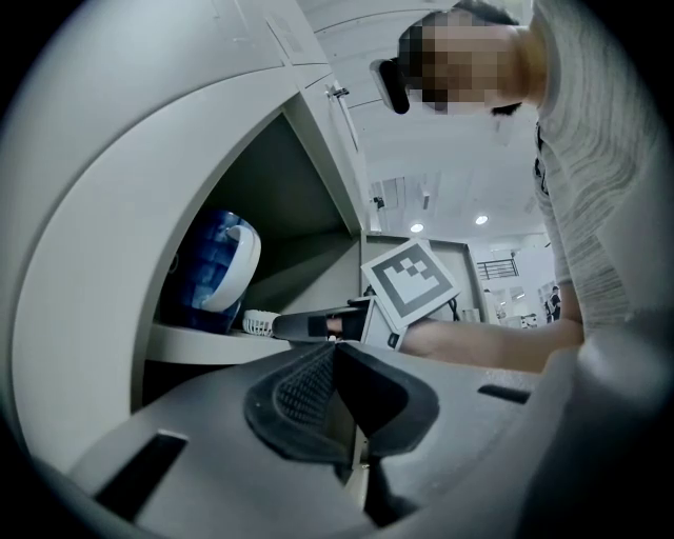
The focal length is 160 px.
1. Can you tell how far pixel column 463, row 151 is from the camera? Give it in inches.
45.0 inches.
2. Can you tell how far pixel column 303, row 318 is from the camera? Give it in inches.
6.2 inches.
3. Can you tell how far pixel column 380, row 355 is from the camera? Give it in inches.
3.3 inches.
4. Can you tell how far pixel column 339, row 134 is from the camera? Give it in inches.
9.2 inches.
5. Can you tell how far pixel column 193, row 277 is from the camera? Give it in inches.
3.5 inches.
